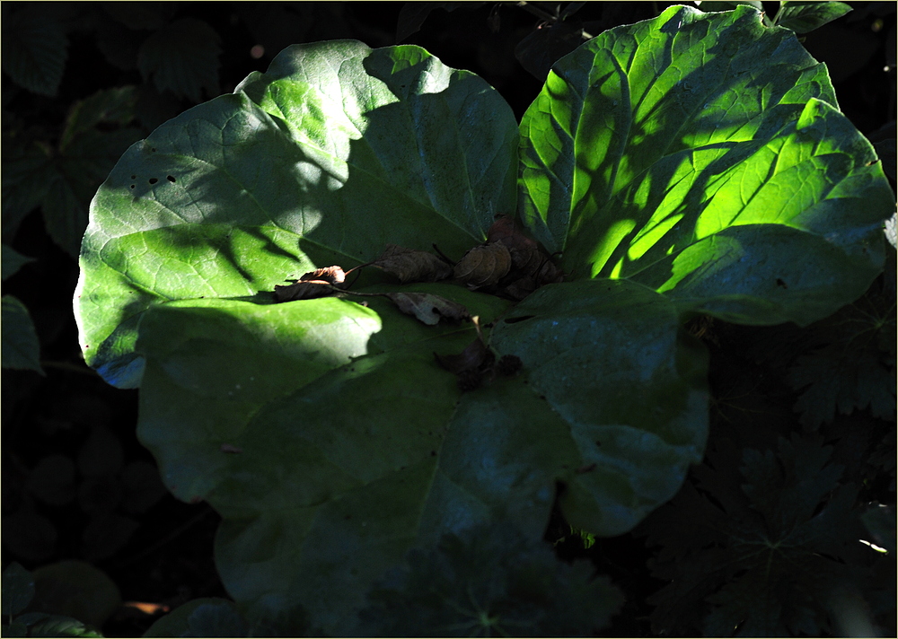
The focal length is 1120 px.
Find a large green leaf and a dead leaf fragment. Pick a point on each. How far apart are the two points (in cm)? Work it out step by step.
Large green leaf: at (291, 185), depth ≈ 58.3 cm
Dead leaf fragment: at (427, 307), depth ≈ 55.2 cm
Difference in the image plane ≈ 9.6 cm
Depth difference = 58.3 − 55.2 = 3.1 cm
Distance = √(difference in the image plane² + depth difference²) = √(9.6² + 3.1²) = 10.1 cm
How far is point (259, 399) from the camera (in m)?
0.495
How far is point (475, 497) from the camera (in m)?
0.472
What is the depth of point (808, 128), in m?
0.521
